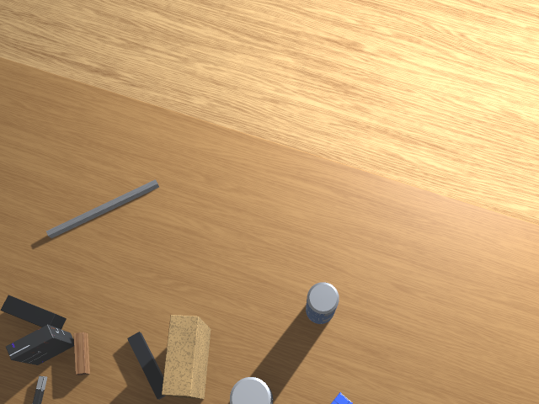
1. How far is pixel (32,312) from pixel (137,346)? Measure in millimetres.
190mm
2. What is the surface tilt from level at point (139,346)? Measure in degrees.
1°
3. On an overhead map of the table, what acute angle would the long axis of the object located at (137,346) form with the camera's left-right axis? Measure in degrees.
61°
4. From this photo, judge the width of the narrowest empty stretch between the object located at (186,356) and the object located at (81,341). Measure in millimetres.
162mm
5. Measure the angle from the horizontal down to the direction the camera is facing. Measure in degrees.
72°
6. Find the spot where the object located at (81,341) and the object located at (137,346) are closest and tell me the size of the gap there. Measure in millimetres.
74mm
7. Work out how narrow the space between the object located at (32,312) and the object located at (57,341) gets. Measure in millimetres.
9mm
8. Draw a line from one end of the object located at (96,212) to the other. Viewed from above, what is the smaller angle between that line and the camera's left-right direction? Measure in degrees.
27°
